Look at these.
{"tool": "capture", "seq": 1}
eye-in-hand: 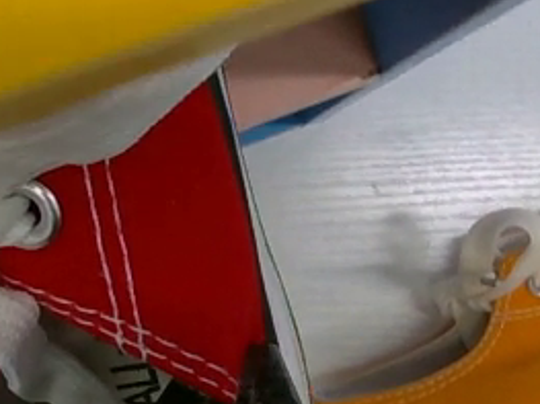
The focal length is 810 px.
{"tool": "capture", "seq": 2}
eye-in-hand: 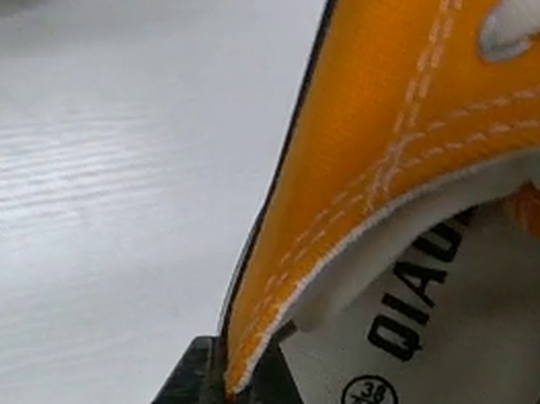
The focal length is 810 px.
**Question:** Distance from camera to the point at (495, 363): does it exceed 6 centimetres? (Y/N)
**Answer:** Y

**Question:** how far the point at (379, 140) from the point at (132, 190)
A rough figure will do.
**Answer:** roughly 30 centimetres

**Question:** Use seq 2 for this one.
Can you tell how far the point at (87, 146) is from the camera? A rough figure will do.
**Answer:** Its depth is about 39 centimetres.

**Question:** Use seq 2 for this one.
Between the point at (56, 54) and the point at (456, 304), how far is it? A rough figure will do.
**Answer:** I'd say 30 centimetres.

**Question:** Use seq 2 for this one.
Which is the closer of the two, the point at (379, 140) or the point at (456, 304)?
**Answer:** The point at (379, 140) is closer.

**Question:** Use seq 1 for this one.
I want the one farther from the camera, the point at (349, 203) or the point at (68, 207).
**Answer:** The point at (349, 203) is more distant.

